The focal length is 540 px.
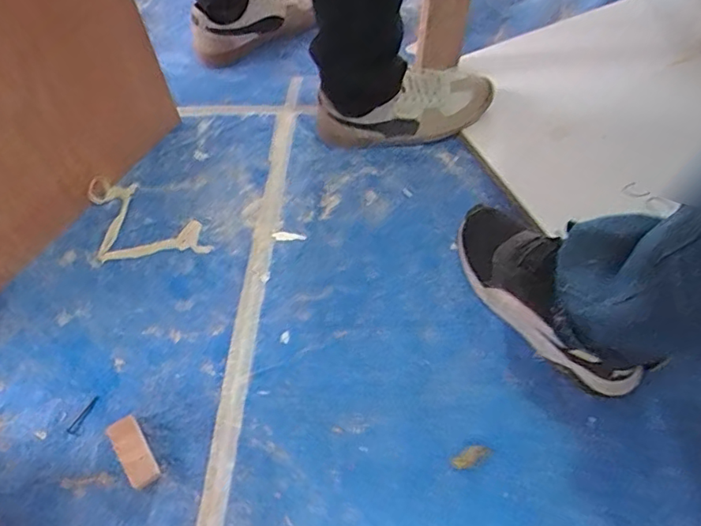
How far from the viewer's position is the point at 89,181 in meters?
0.764

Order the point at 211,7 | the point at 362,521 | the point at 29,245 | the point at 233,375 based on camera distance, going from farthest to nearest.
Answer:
1. the point at 211,7
2. the point at 29,245
3. the point at 233,375
4. the point at 362,521

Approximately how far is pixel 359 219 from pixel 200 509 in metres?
0.405

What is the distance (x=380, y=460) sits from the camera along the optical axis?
58.2cm

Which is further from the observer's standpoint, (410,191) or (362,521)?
(410,191)

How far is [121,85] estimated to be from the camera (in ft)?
2.390

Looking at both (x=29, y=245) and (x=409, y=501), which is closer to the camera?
(x=409, y=501)

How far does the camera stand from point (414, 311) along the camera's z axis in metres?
0.674

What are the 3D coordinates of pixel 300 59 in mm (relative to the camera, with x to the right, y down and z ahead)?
(-83, -338, 901)

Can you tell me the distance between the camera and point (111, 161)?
0.784m

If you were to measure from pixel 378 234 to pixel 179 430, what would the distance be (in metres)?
0.347

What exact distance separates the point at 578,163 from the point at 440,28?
12.10 inches

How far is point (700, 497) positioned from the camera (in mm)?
549

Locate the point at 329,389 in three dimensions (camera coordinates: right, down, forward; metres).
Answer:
(-0.024, 0.146, 0.626)

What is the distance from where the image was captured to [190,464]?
593 mm

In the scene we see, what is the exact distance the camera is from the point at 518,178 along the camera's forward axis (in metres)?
0.938

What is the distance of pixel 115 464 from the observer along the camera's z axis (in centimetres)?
59.3

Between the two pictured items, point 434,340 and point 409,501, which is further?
point 434,340

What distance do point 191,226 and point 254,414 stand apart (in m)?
0.284

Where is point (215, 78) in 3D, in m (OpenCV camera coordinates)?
(-0.230, -0.314, 0.923)

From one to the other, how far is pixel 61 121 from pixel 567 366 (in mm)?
675

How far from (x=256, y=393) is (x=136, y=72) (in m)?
0.466

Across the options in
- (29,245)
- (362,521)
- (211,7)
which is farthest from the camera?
(211,7)
